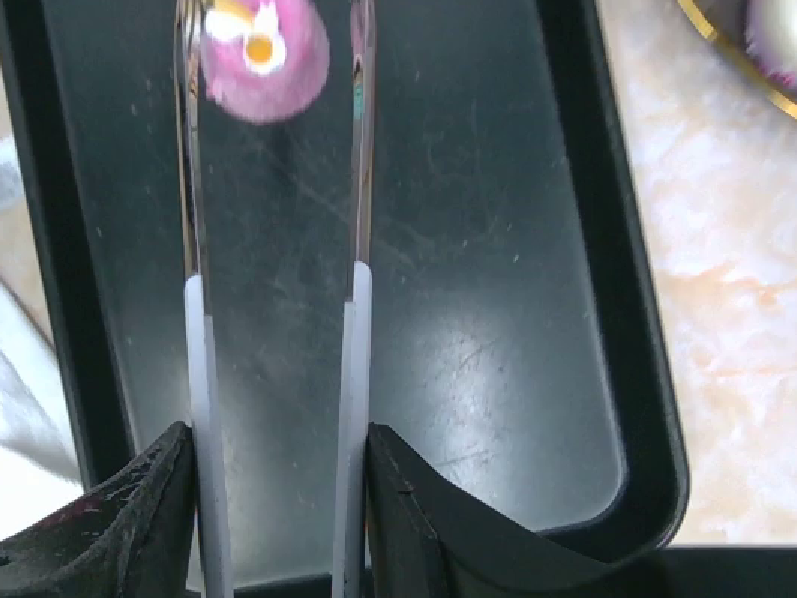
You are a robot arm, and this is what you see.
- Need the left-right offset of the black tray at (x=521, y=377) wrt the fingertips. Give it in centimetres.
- 9.9 cm right
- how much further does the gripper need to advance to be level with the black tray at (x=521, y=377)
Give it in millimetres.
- 91 mm
